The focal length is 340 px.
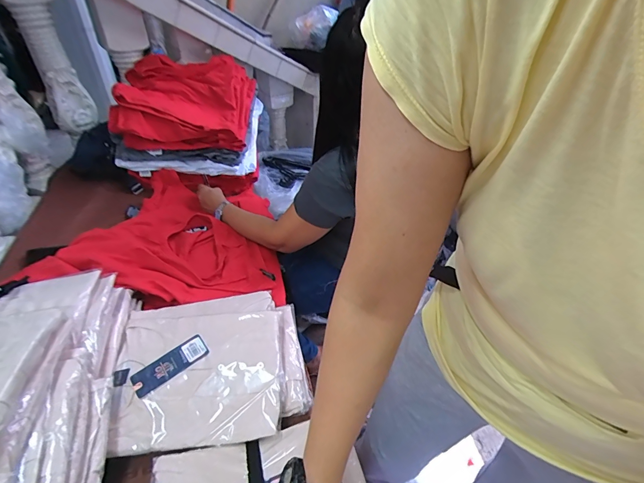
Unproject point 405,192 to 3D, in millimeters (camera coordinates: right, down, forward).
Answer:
(60, -36, 249)

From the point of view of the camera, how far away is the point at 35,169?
1088 mm

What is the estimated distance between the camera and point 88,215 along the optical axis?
980mm

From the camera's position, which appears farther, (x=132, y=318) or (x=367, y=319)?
(x=132, y=318)

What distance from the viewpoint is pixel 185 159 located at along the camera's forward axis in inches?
41.46

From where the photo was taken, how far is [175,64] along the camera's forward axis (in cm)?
123.3

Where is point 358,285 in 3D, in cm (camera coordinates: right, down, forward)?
(3.4, 4.2, 32.4)

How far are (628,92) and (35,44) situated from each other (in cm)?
138.7

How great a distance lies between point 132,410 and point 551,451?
1.846ft

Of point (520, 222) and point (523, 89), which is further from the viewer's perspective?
point (520, 222)

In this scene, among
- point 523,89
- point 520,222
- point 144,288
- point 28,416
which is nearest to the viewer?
point 523,89

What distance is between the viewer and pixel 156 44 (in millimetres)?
2107

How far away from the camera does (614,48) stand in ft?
0.497

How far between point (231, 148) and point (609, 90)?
40.60 inches

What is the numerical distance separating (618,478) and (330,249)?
673 mm

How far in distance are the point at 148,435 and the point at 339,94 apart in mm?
669

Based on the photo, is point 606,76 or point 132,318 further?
point 132,318

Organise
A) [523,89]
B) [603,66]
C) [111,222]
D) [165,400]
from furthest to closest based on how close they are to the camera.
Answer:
[111,222] → [165,400] → [523,89] → [603,66]

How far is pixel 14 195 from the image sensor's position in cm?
88.6

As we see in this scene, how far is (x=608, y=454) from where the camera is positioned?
0.330 meters

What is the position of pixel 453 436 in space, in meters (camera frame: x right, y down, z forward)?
(0.219, 0.324, 0.570)

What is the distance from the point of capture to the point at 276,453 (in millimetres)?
486

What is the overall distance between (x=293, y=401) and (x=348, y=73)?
0.603 meters
